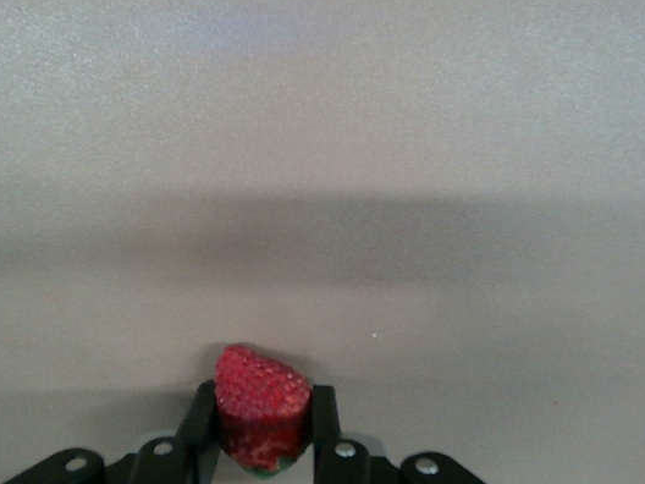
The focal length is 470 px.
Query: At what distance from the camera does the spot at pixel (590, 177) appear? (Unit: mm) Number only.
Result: 167
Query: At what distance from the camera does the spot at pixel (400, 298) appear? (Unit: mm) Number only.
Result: 164
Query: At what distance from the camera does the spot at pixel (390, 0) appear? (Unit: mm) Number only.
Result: 142
